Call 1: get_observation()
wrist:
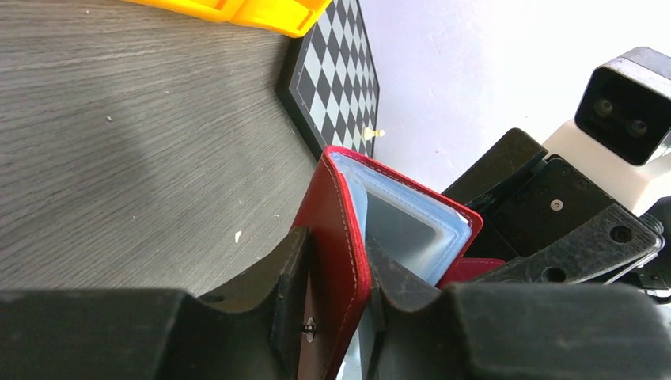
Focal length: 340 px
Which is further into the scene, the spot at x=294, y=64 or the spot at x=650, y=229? the spot at x=294, y=64
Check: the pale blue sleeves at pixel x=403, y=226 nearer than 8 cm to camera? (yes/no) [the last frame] no
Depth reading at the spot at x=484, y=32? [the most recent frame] 62 cm
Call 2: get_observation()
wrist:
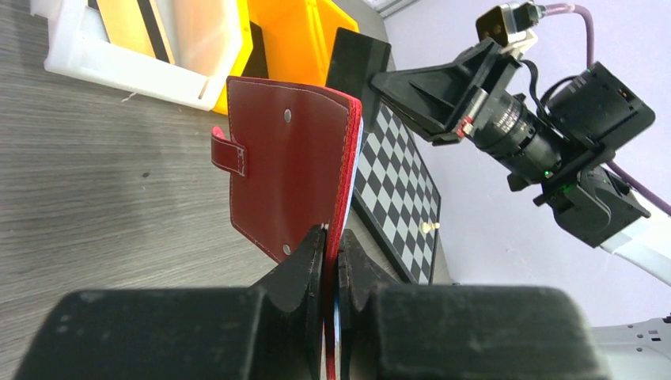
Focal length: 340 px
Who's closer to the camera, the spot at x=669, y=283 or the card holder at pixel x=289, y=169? the card holder at pixel x=289, y=169
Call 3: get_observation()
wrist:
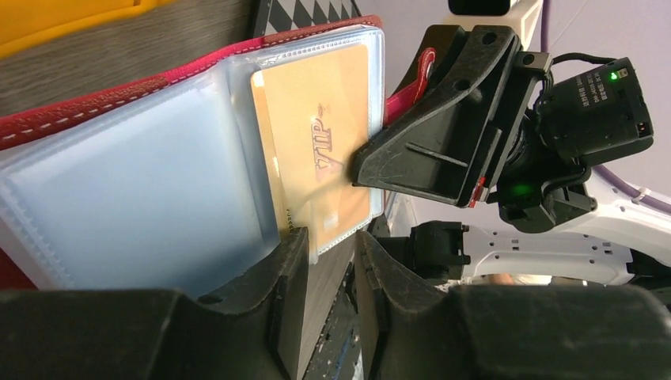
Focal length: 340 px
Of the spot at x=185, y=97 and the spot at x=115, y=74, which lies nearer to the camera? the spot at x=185, y=97
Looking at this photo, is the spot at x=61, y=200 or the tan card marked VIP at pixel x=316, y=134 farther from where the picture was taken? the tan card marked VIP at pixel x=316, y=134
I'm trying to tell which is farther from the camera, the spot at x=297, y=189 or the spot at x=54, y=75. the spot at x=54, y=75
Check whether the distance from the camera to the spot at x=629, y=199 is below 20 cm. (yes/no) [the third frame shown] no
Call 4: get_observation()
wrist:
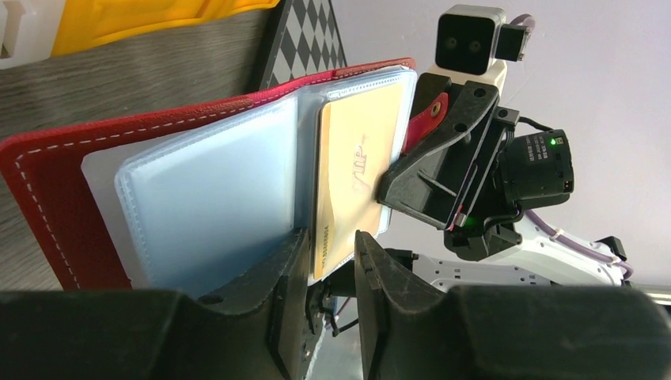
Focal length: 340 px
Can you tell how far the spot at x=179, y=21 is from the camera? 20 cm
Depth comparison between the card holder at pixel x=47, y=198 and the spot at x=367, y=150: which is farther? the spot at x=367, y=150
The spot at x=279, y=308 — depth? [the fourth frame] 7 cm
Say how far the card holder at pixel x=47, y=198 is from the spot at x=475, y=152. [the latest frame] 22 cm
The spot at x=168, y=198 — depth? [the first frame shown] 21 cm
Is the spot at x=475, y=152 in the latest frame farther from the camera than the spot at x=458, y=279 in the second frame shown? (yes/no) no
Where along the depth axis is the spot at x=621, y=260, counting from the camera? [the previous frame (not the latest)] 41 cm
